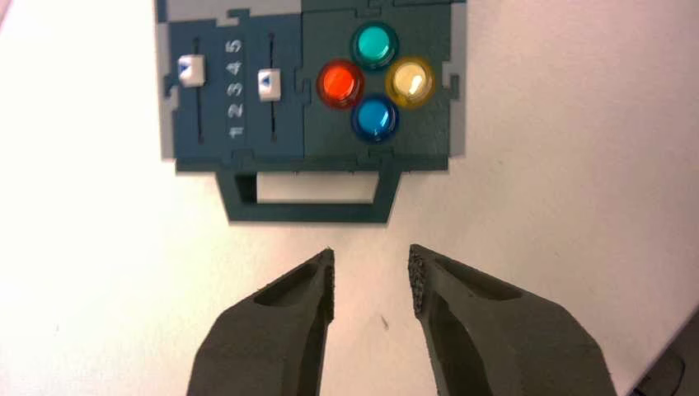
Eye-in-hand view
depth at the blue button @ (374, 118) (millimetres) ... 232
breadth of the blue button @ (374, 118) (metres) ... 0.029
